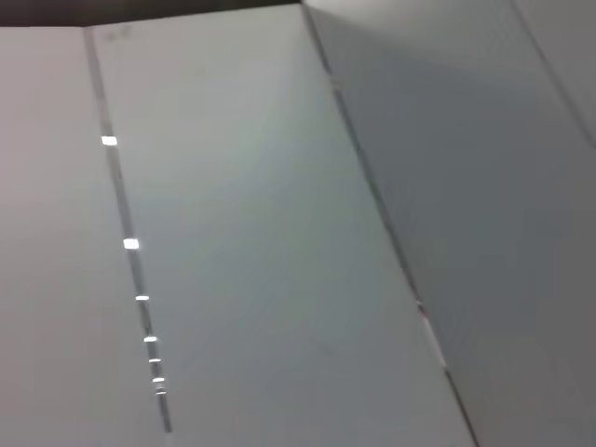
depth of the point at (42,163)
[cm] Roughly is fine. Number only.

91

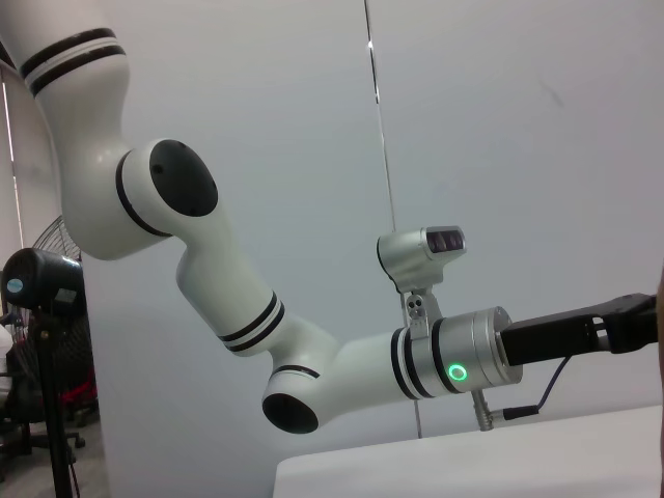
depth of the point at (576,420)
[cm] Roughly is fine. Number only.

90

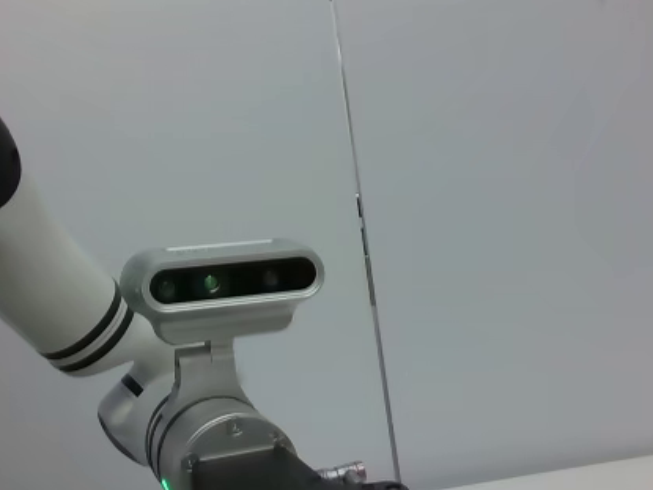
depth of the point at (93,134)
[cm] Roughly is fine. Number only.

89

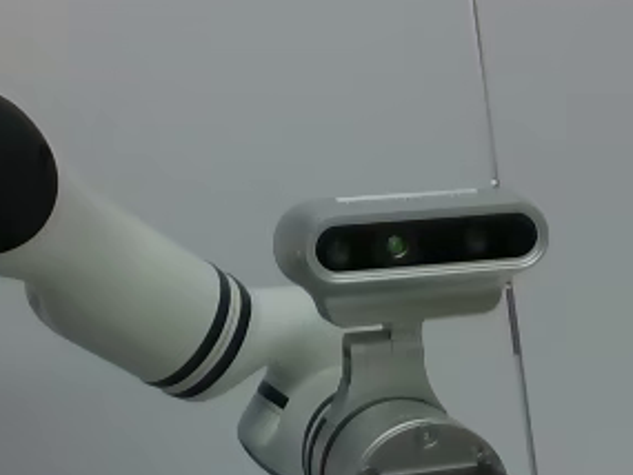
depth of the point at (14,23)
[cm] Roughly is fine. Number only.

92

